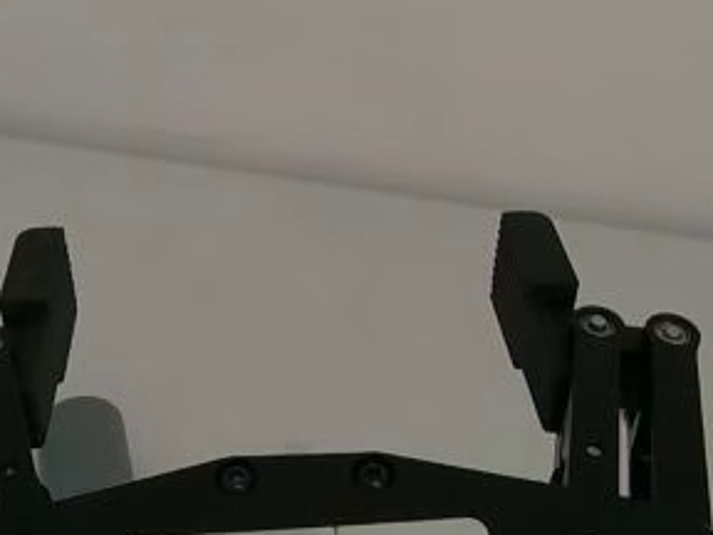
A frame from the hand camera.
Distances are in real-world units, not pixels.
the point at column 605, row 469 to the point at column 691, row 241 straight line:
31.5 centimetres
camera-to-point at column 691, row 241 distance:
42.8 centimetres
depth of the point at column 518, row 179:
43.8 centimetres
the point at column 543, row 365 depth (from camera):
15.7 centimetres
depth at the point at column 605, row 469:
13.4 centimetres
